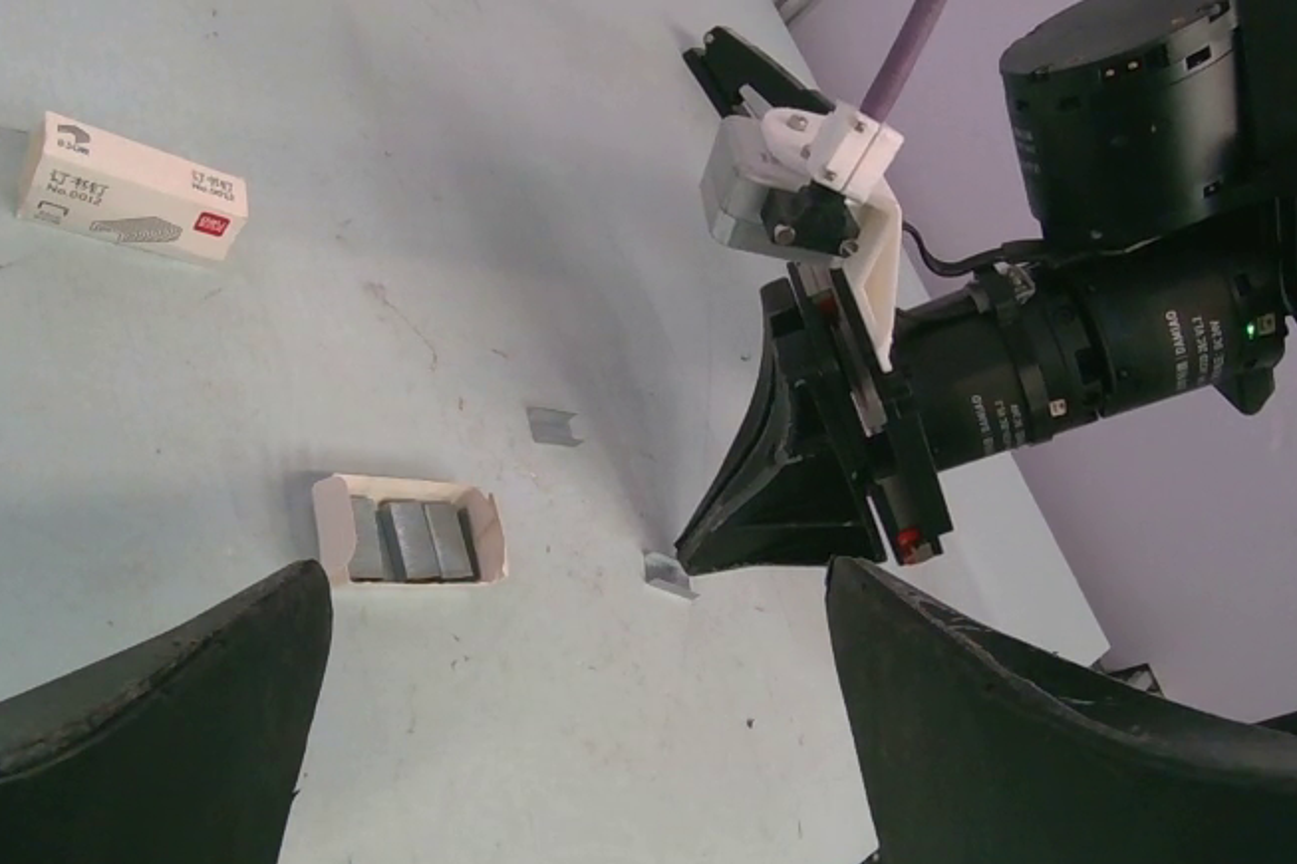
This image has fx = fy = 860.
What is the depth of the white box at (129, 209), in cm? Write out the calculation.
Real span ~ 2.9 cm
Edges: (120, 244), (147, 148)
Span in the image = sqrt((147 - 120)**2 + (244 - 148)**2) = 100 px
Distance = focal length * real span / span in the image = 860 * 2.9 / 100 = 24.9 cm
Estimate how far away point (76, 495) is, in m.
0.216
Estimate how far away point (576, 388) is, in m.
0.372
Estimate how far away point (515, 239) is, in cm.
38.9
